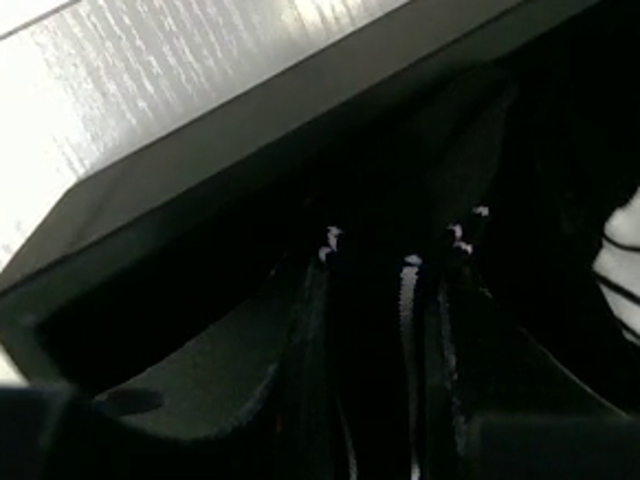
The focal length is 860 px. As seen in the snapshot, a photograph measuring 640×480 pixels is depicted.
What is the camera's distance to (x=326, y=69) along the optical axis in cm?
16.4

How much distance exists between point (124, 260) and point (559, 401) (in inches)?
2.76

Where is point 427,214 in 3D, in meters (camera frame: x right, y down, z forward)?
(0.016, -0.004, 0.130)

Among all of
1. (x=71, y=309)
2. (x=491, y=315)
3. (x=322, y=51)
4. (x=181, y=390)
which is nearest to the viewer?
(x=181, y=390)

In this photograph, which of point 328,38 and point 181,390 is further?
point 328,38

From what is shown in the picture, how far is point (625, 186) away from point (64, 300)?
3.95 inches

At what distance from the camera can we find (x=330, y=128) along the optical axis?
128mm

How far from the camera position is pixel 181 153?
162mm

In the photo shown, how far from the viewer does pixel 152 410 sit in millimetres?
76

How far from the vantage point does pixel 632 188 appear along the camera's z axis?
15.9 centimetres

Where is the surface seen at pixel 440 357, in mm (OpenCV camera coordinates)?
(13, 12, 91)

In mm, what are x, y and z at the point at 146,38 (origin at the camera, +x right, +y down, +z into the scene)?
(-38, -44, 191)

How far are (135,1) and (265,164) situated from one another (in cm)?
8.0

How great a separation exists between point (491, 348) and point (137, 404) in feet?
0.120

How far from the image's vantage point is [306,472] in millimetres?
90

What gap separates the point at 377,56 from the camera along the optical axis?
0.484ft

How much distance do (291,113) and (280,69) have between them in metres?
0.056

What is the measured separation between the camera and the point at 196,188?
0.130 metres

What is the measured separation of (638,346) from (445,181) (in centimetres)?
6.3

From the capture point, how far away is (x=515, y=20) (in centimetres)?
12.5

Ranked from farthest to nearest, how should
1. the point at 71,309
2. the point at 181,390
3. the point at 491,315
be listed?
1. the point at 71,309
2. the point at 491,315
3. the point at 181,390

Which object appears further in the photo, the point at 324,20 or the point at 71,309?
the point at 324,20
